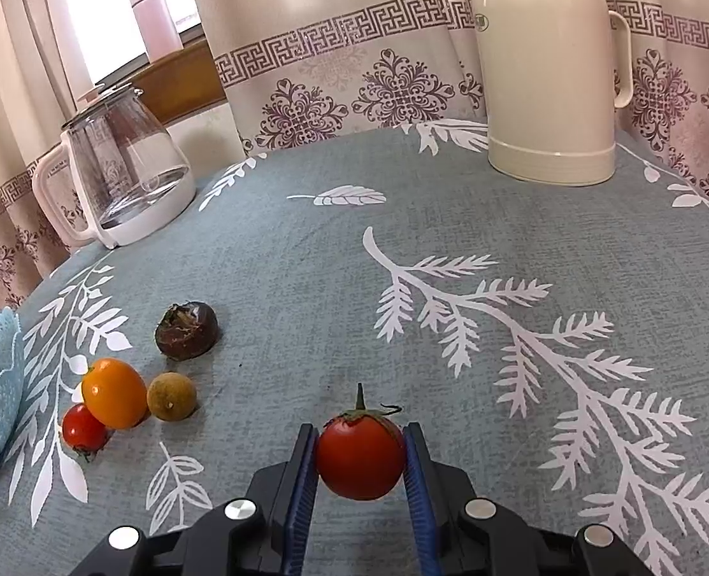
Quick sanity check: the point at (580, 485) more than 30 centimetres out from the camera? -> no
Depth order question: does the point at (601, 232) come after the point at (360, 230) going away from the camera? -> no
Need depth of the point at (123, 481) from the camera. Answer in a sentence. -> From the viewpoint of this photo, the point at (123, 481) is 15.5 centimetres away.
